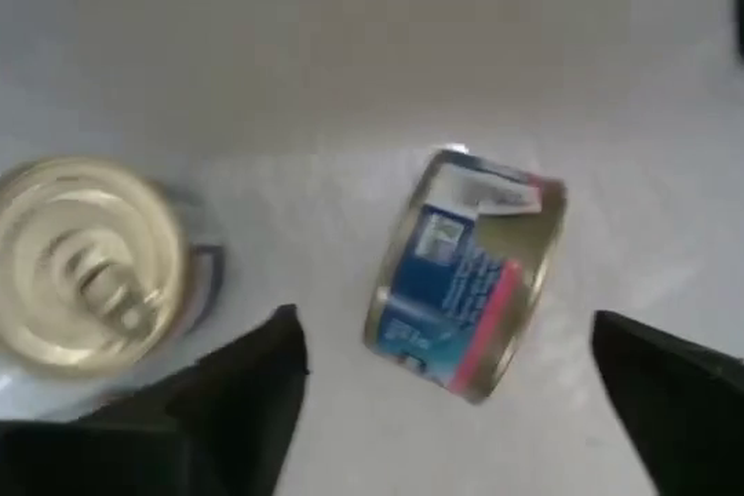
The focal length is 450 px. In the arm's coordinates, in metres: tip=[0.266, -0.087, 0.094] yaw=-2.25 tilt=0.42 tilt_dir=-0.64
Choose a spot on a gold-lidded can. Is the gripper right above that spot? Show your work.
Gold-lidded can: at (79, 262)
Where the gripper would land: (443, 304)
Gap right in the picture ≈ -0.138 m
Gap up in the picture ≈ 0.017 m
Picture right, in the arm's axes = (cos(yaw), sin(yaw)) = (cos(-2.25), sin(-2.25)) = (-0.628, -0.778)
Picture up, in the arm's axes = (-sin(yaw), cos(yaw)) = (0.778, -0.628)
Move = gap right × picture right + gap up × picture up = -0.138 × (-0.628, -0.778) + 0.017 × (0.778, -0.628) = (0.100, 0.097) m
Goal = tip + move = (0.266, -0.087) + (0.100, 0.097) = (0.366, 0.010) m
Distance to move = √(0.100² + 0.097²) = 0.139 m
Lined up (within 0.02 m)? 0.139 ≥ 0.02, so no
